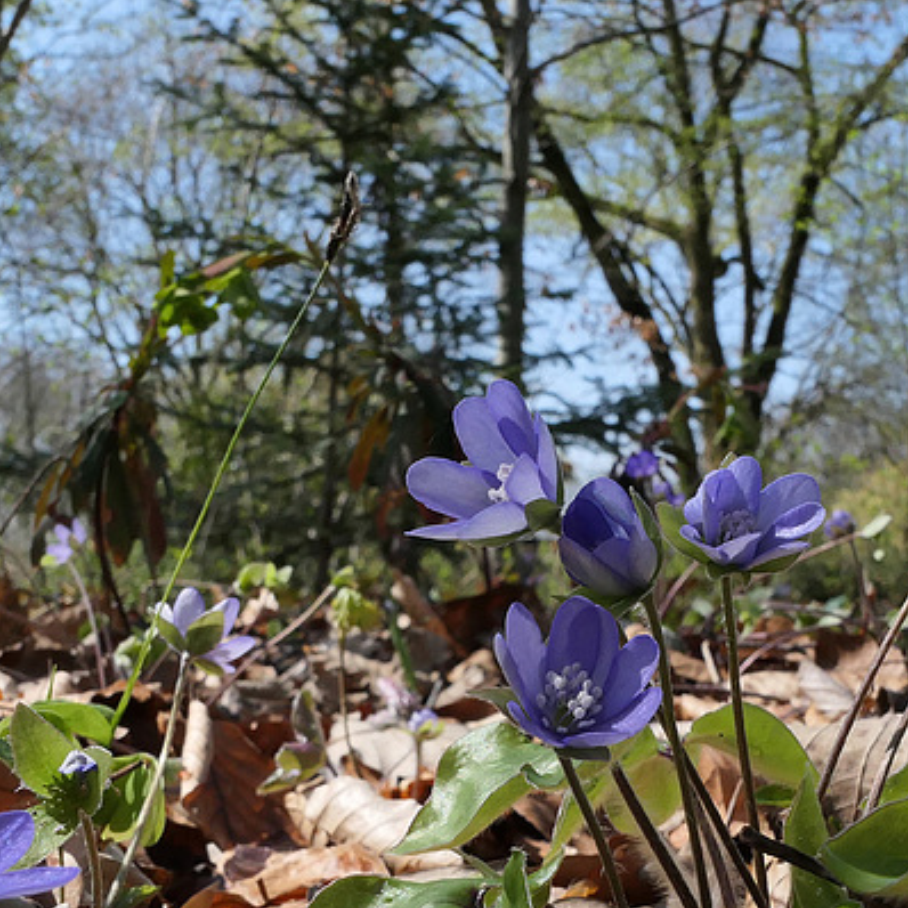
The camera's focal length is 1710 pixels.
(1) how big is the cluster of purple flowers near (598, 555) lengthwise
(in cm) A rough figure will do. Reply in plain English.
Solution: The overall length of the cluster of purple flowers near (598, 555) works out to 5 centimeters.
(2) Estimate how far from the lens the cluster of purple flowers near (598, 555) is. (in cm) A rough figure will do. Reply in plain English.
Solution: The cluster of purple flowers near (598, 555) appears at a camera distance of 19 centimeters.
